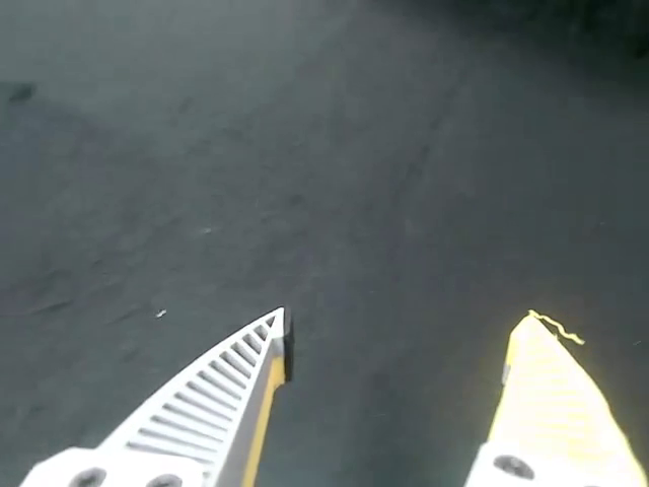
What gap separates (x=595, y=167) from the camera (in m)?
0.292

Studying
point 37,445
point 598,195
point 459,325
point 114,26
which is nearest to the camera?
point 37,445

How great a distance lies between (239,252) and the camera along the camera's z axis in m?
0.236

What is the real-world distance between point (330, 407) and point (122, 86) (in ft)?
0.739

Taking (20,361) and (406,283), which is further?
(406,283)

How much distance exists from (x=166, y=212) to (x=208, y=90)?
9.4 cm

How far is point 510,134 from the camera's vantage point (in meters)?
0.300

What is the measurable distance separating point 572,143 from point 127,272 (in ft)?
0.920

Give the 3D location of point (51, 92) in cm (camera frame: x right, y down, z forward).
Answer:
(-15.8, -8.7, 27.8)

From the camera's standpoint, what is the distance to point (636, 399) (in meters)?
0.216

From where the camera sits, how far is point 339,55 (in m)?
0.323

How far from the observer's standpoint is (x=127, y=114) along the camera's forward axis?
276 millimetres

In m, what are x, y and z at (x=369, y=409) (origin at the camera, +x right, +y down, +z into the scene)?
(0.024, 0.075, 0.202)

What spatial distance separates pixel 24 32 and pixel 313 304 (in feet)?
0.868

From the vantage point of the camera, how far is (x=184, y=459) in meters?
0.074

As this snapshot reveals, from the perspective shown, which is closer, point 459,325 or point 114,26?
point 459,325

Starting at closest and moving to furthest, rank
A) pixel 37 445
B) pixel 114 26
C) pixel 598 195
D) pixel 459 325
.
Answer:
1. pixel 37 445
2. pixel 459 325
3. pixel 598 195
4. pixel 114 26

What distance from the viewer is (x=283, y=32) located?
32.9 centimetres

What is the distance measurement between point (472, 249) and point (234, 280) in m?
0.128

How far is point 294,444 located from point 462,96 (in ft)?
0.800

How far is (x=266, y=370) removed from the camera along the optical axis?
0.331ft

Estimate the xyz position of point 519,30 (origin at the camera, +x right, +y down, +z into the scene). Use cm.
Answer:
(16.0, -16.1, 36.0)

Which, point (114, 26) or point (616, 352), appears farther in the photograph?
point (114, 26)
